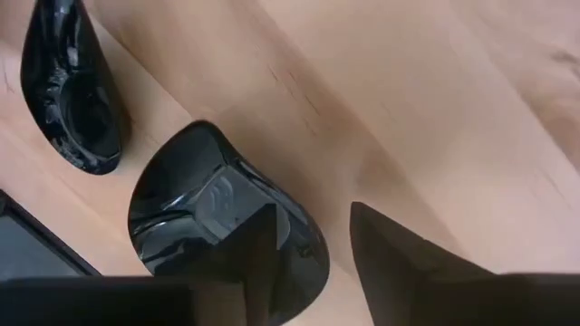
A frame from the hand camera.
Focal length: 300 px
| range to the rounded leaf dish at 227,222 from gripper tips | 33 mm. |
